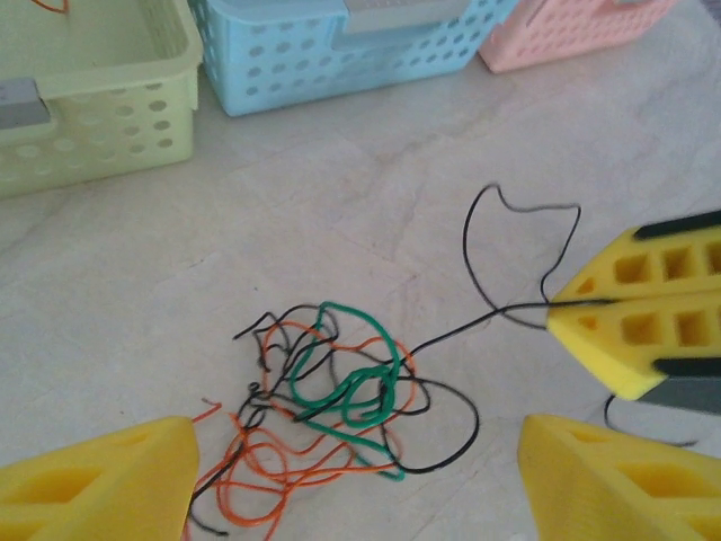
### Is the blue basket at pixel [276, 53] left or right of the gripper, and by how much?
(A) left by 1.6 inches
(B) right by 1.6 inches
A

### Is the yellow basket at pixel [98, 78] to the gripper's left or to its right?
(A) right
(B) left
B

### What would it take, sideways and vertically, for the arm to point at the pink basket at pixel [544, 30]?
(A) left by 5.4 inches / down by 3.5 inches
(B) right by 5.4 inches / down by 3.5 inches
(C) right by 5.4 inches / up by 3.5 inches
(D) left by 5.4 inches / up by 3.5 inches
C

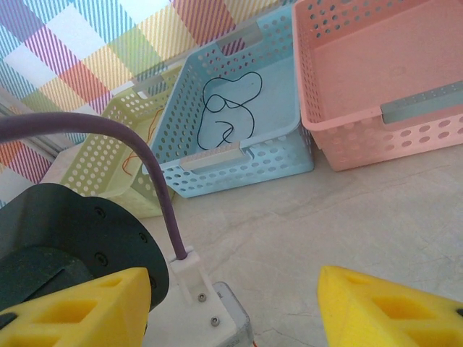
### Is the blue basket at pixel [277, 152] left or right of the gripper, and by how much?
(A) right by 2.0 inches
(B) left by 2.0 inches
A

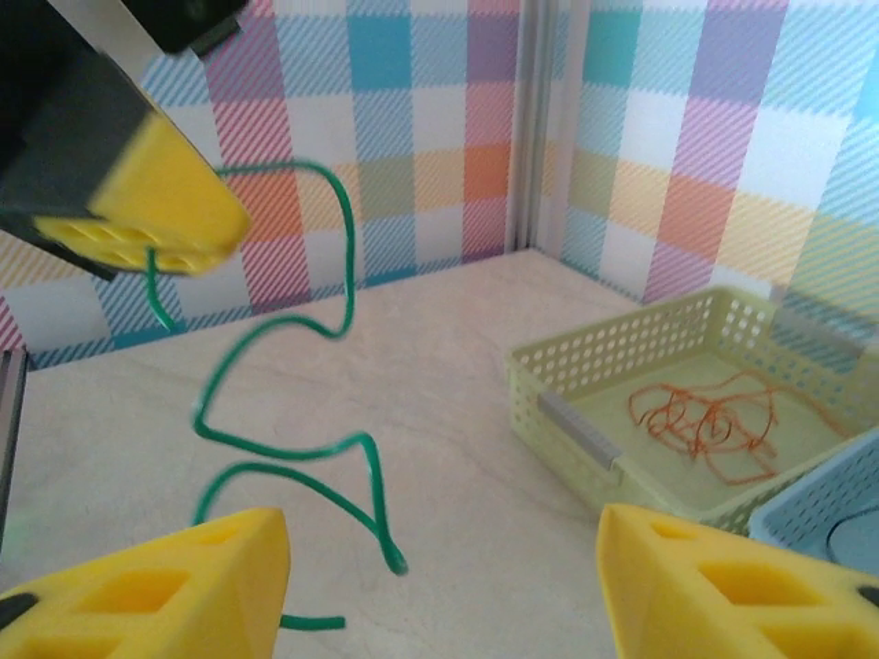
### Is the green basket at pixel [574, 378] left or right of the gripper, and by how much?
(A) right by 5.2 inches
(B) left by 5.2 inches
A

